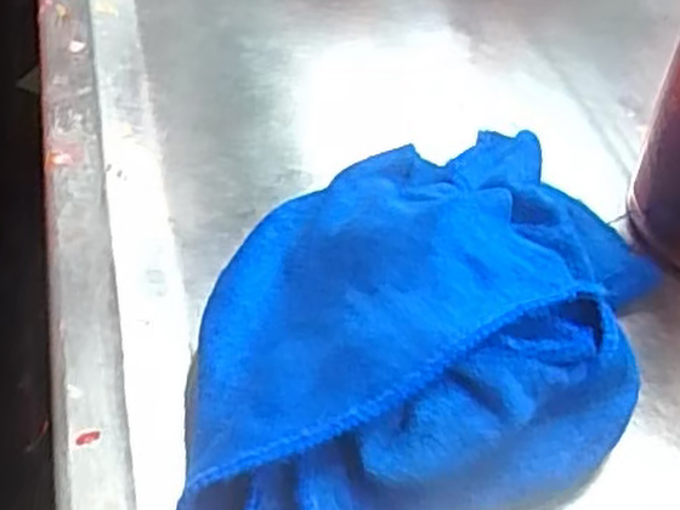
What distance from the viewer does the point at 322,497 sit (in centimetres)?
25.9

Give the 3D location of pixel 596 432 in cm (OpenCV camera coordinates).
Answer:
(7.7, 5.4, 27.3)

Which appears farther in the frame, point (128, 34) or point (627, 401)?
point (128, 34)

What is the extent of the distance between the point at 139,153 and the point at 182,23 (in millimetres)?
89

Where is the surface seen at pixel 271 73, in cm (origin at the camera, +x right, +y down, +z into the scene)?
(-3.1, -8.2, 40.1)

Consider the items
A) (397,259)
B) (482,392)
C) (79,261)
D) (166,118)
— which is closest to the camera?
(482,392)

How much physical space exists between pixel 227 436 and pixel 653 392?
0.475 feet

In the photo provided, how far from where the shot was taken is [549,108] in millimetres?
388

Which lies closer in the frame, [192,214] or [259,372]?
[259,372]

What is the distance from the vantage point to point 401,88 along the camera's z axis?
398mm

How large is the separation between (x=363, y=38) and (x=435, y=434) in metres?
0.233

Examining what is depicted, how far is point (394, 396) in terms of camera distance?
0.850 feet

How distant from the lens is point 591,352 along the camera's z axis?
0.274 meters

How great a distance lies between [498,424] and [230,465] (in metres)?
0.076

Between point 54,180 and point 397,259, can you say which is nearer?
point 397,259

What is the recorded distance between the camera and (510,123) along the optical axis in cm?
38.2

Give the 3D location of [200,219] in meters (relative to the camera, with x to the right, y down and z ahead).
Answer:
(-0.054, -0.014, 0.347)

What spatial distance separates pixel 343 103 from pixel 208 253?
0.098 metres

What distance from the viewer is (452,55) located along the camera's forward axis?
1.373ft

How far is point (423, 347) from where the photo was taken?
0.264m

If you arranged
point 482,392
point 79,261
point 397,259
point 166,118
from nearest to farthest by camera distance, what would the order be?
point 482,392, point 397,259, point 79,261, point 166,118

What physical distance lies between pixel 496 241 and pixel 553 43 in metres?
0.169

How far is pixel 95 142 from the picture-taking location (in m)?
0.362
